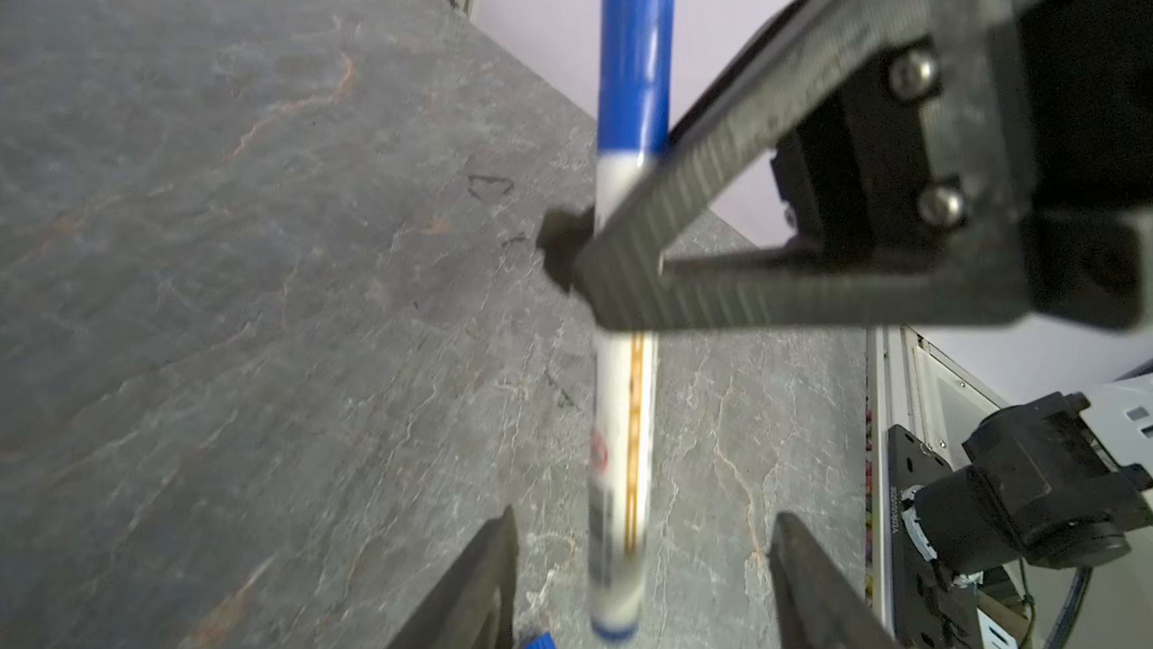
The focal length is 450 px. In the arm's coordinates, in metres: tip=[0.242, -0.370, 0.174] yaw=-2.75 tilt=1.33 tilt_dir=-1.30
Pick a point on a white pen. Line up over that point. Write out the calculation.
White pen: at (625, 380)
Going straight down, the gripper lands at: (627, 550)
Gap right in the image ≈ -0.012 m
Gap up in the image ≈ 0.020 m
Image right, in the arm's axes = (cos(yaw), sin(yaw)) = (cos(-2.75), sin(-2.75)) = (-0.924, -0.382)
Image up, in the arm's axes = (-sin(yaw), cos(yaw)) = (0.382, -0.924)
Move = gap right * image right + gap up * image up = -0.012 * (-0.924, -0.382) + 0.020 * (0.382, -0.924) = (0.019, -0.014) m
New position = tip + move = (0.242, -0.370) + (0.019, -0.014) = (0.261, -0.384) m
Distance to move = sqrt(0.019^2 + (-0.014)^2) = 0.024 m
Lined up before moving (within 0.02 m)? 0.024 >= 0.02, so no
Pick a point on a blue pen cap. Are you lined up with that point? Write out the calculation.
Blue pen cap: at (638, 34)
Going straight down, the gripper lands at: (627, 550)
Gap right in the image ≈ -0.032 m, ignoring height (the point only appears right of the landing spot because of the viewpoint)
Gap up in the image ≈ 0.052 m
Image right, in the arm's axes = (cos(yaw), sin(yaw)) = (cos(-2.75), sin(-2.75)) = (-0.924, -0.382)
Image up, in the arm's axes = (-sin(yaw), cos(yaw)) = (0.382, -0.924)
Move = gap right * image right + gap up * image up = -0.032 * (-0.924, -0.382) + 0.052 * (0.382, -0.924) = (0.049, -0.036) m
New position = tip + move = (0.242, -0.370) + (0.049, -0.036) = (0.291, -0.406) m
Distance to move = sqrt(0.049^2 + (-0.036)^2) = 0.061 m
Lined up (within 0.02 m)? 0.061 >= 0.02, so no
